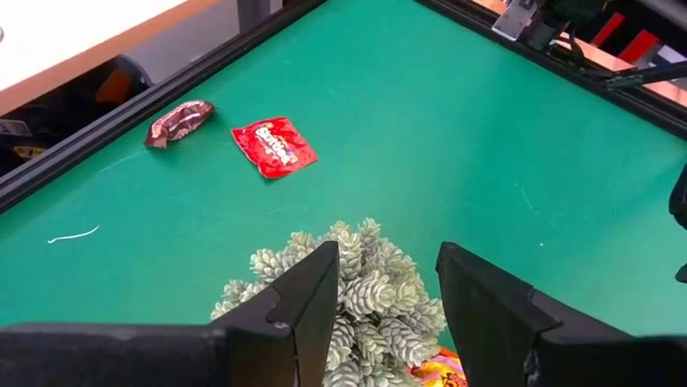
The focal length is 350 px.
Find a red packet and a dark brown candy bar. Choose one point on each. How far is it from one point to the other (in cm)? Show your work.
Red packet: at (273, 144), depth ≈ 42.2 cm
Dark brown candy bar: at (189, 114), depth ≈ 40.0 cm
Difference across the image ≈ 9.8 cm
Depth difference = 42.2 - 40.0 = 2.2 cm
Distance = √(difference across the image² + depth difference²) = √(9.8² + 2.2²) = 10.0 cm
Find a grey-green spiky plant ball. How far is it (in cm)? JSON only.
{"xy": [390, 324], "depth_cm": 21.7}
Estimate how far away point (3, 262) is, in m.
0.303
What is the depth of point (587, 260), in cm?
42.6
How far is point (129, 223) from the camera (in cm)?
34.2
